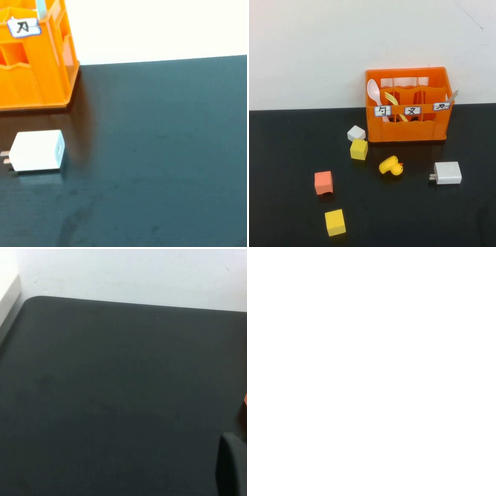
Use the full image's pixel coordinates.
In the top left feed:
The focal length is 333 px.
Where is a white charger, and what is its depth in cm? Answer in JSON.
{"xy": [36, 151], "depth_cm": 40.4}
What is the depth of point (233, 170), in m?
0.402
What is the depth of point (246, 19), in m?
0.590
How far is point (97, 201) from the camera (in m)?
0.375
